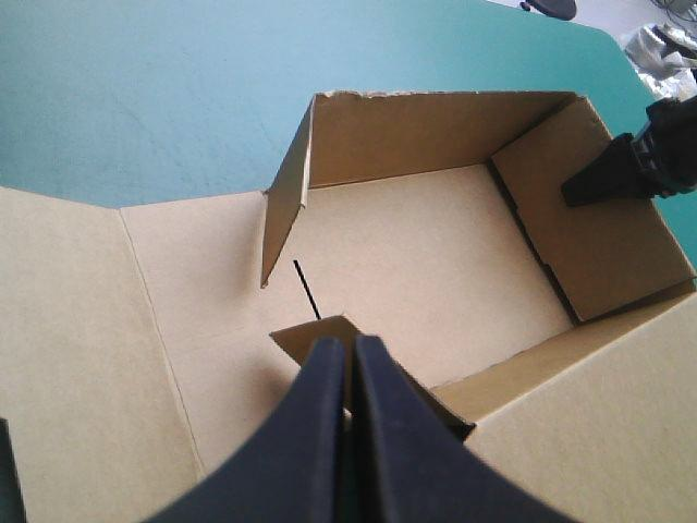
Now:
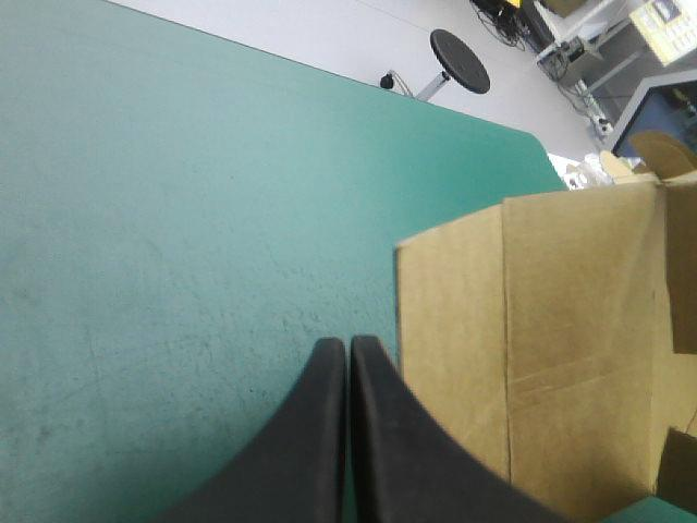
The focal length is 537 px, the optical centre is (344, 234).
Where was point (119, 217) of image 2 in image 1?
[98, 89]
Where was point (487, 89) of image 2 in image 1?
[573, 17]
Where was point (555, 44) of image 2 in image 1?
out of view
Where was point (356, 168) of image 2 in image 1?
[373, 56]
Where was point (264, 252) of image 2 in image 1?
[257, 129]
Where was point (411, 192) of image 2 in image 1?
[439, 81]
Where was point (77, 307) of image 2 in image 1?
[50, 166]
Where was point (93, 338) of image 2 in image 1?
[65, 193]
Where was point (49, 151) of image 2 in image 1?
[30, 29]
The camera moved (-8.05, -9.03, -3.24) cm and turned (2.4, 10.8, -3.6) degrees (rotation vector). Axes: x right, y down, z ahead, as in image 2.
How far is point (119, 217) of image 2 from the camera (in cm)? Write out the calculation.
In image 1: (98, 89)
Lens distortion: small
Without the rotation = (98, 89) rotated by (-2.4, -10.8, 3.6) degrees = (-23, 78)
Shift in x = -23 - 119 = -142 px
Pixels from centre = -23 - 344 = -367 px
Depth = (focal length * move right - pixels from centre * move ahead) / shift = (537 * (-8.05) - (-367) * (-3.24)) / (-142) = (-4322.85 - 1189.08) / (-142) = -5511.93 / (-142) = 38.8 cm
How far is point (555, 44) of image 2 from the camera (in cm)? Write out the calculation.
In image 1: out of view, so can't triangulate
Depth by eye: about 449.8 cm
